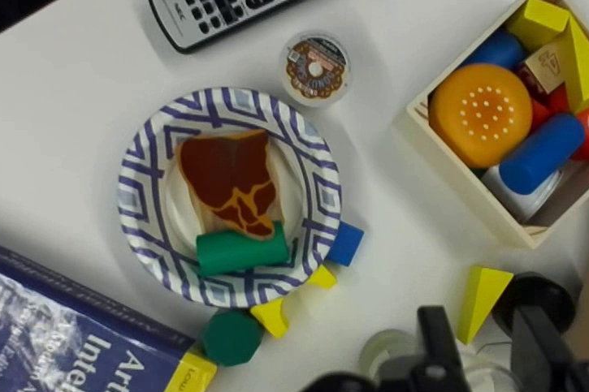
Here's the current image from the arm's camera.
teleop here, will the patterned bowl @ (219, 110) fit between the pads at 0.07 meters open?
no
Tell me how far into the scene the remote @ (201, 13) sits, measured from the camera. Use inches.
about 16.2 inches
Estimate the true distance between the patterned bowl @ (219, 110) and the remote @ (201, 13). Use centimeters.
about 6.9 centimeters
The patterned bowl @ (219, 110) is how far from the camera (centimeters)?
about 41.1 centimeters
